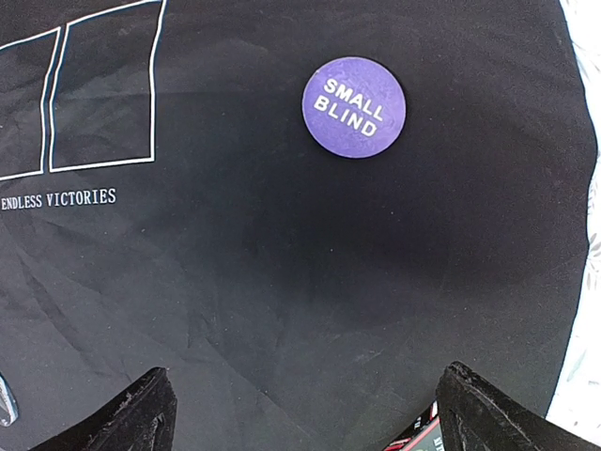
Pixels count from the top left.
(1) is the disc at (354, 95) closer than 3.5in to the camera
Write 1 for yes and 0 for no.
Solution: 0
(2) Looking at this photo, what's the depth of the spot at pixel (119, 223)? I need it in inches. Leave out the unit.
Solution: 5.7
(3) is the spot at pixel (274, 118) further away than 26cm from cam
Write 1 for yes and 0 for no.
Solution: 0
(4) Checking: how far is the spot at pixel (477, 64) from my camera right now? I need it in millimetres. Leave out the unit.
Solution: 136
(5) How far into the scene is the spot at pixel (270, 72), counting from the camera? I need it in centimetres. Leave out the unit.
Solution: 13.7
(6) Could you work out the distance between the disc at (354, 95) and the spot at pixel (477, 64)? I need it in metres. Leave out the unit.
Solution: 0.073
